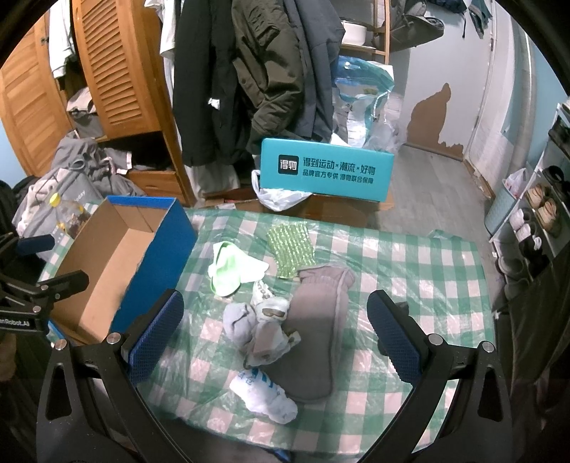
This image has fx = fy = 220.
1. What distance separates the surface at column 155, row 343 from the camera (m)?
0.072
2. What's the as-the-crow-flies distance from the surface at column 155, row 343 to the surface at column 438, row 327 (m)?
0.414
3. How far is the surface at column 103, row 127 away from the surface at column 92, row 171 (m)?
0.220
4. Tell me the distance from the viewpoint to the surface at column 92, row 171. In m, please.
0.761
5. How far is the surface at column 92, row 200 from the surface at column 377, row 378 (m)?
0.939
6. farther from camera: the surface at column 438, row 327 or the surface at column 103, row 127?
surface at column 103, row 127
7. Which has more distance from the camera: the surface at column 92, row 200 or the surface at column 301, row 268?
surface at column 92, row 200
